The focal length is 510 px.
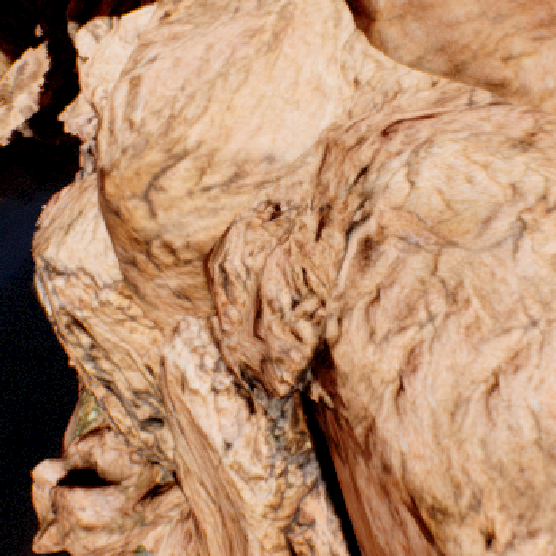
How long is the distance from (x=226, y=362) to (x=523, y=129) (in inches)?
190

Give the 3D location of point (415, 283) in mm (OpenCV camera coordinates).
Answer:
(1034, 21, 3789)

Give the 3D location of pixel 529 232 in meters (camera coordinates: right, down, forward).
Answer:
(1.79, -0.33, 3.48)

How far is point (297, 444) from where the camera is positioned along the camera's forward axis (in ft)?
23.3

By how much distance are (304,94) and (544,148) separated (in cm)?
281

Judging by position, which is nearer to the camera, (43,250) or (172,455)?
(43,250)

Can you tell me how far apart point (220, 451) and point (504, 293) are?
5067 millimetres

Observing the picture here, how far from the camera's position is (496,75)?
4.84 metres

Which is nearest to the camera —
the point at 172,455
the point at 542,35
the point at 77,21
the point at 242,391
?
the point at 542,35

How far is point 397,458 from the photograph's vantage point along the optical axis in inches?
140

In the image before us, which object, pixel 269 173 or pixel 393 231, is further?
pixel 269 173

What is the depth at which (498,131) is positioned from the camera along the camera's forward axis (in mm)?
4282

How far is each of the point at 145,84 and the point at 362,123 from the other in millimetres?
2838

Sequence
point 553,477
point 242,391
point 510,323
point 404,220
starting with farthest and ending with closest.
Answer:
point 242,391, point 404,220, point 510,323, point 553,477

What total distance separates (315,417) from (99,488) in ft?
24.6

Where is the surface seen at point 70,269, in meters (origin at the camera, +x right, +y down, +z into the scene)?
(-3.24, -0.21, 8.31)

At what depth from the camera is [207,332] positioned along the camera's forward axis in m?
7.27

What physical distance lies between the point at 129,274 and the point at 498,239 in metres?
5.31

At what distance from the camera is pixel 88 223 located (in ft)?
27.0

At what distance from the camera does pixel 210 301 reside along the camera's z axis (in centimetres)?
677

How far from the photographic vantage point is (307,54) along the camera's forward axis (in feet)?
19.0

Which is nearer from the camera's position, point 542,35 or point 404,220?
point 404,220

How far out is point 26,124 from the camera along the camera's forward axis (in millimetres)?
27846
